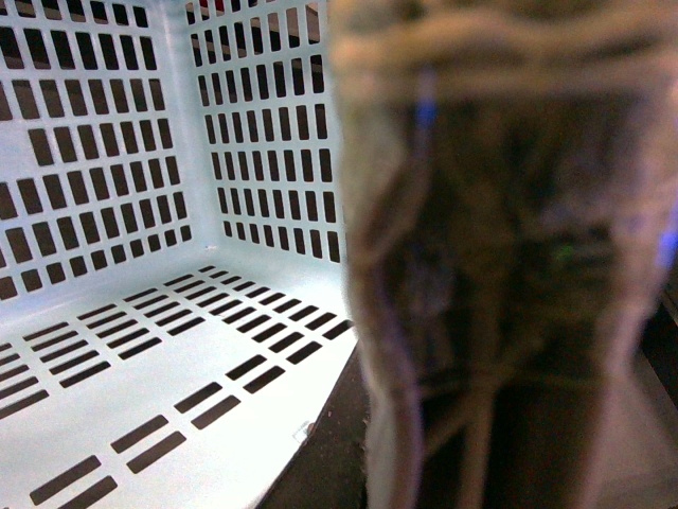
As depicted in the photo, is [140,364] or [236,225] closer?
[140,364]

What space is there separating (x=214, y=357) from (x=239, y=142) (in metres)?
0.176

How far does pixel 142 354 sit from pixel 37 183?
0.133 m

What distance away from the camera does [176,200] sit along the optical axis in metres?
0.350

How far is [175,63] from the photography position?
1.057 feet

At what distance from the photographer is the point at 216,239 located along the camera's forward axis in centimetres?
37.4

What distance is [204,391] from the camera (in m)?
0.233

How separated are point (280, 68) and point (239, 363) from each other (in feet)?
0.653

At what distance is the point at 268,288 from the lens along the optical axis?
13.03 inches

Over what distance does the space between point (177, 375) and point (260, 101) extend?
7.72 inches

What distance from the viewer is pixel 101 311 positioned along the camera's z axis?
12.11 inches

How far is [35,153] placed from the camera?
27.2 centimetres

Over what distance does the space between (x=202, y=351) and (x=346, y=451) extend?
0.215 m

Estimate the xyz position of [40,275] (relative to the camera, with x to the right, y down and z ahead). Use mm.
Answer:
(-203, 10, 285)

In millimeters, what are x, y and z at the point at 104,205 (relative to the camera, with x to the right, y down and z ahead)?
(-172, -40, 307)

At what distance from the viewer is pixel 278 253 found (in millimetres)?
343

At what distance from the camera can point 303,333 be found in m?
0.279

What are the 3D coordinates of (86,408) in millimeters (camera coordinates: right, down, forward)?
(-135, 79, 225)

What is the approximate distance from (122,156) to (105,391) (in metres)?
0.171
